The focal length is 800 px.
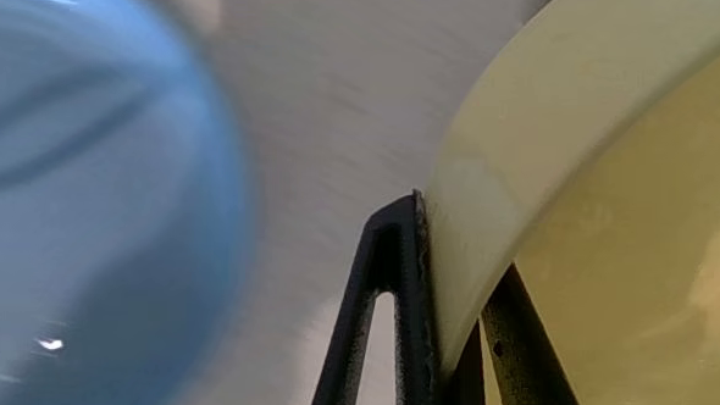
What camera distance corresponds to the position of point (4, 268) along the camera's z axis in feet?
1.003

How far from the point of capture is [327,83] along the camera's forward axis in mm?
327

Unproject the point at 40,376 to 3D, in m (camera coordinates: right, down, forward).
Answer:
(-0.125, 0.068, 0.304)

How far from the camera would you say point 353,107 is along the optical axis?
0.328 m

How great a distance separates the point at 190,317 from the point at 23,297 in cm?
6.6

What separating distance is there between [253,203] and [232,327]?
2.03 inches

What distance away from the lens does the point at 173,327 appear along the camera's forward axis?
1.024ft

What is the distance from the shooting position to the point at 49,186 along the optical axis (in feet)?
1.010

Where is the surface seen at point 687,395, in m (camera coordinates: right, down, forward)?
(0.069, 0.041, 0.163)

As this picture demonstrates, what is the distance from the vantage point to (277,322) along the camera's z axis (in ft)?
1.063

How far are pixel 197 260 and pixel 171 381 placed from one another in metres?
0.048

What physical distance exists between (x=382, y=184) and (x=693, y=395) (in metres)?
0.185

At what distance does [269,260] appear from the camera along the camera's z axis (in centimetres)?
32.4

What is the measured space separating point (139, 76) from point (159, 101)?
12 mm

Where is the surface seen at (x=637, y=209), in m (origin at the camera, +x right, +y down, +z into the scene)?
(0.055, 0.001, 0.156)

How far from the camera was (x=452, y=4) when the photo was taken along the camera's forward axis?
1.095ft

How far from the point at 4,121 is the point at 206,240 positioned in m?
0.090

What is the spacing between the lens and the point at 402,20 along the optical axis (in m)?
0.331
